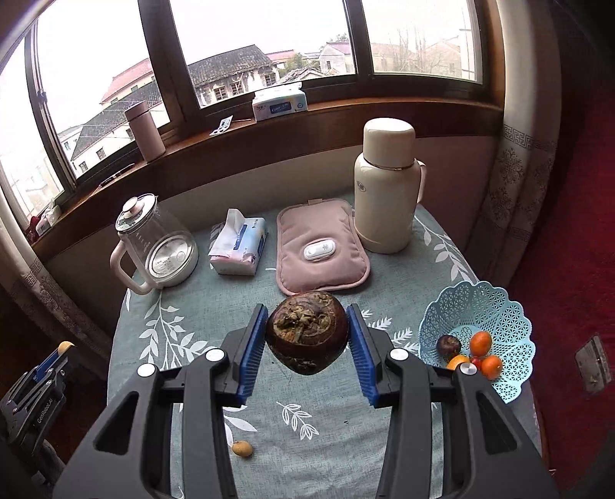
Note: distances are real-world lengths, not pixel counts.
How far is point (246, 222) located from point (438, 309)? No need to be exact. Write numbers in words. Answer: Four hundred fourteen millimetres
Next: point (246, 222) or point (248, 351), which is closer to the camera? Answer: Point (248, 351)
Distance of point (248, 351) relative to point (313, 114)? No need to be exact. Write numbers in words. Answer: Five hundred forty-eight millimetres
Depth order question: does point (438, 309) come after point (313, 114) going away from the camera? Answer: No
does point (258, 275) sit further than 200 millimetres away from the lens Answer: Yes
